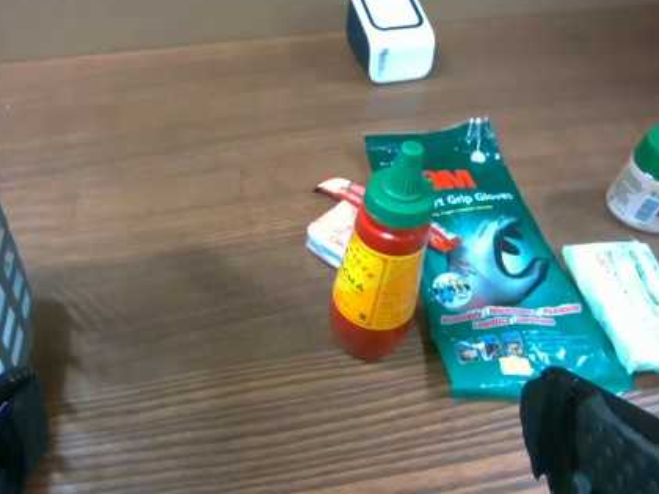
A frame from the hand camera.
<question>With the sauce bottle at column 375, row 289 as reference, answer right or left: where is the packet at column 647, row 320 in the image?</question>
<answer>right</answer>
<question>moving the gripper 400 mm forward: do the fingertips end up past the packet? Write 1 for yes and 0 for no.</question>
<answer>1</answer>
